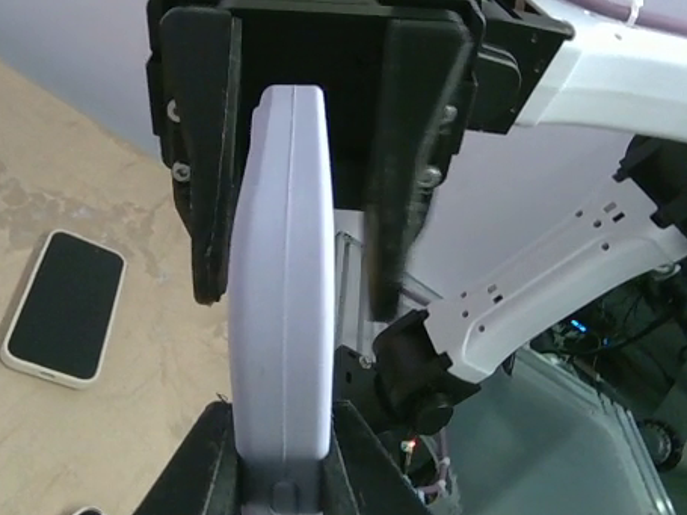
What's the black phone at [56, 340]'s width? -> 3in.
